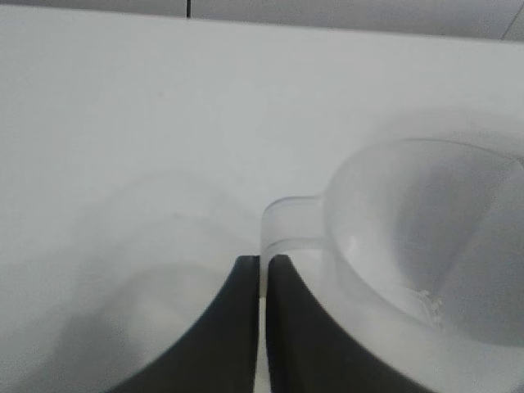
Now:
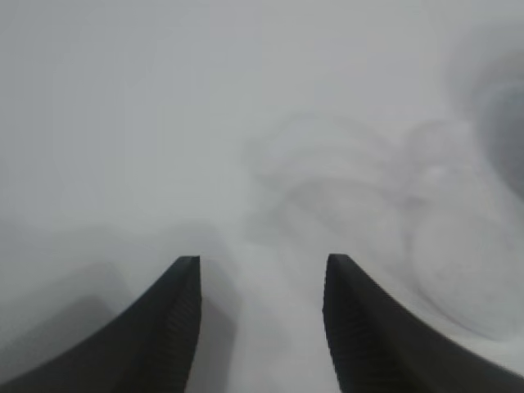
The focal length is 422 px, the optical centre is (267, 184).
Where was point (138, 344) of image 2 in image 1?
on the gripper
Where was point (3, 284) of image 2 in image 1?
out of view
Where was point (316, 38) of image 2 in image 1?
[233, 177]
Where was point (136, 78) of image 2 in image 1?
[38, 232]
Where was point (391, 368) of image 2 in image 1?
on the gripper
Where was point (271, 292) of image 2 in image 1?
out of view
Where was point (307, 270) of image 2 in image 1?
out of view
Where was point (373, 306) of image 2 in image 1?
on the gripper
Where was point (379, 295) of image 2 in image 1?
on the gripper
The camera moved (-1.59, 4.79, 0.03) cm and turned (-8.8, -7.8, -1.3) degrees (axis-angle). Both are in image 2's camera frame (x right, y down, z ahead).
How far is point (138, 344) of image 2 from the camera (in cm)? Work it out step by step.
In image 1: it moves with the camera, so can't triangulate
Estimated depth ~ 7.5 cm
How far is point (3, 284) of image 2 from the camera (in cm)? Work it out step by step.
In image 1: out of view, so can't triangulate
Estimated depth ~ 17.6 cm
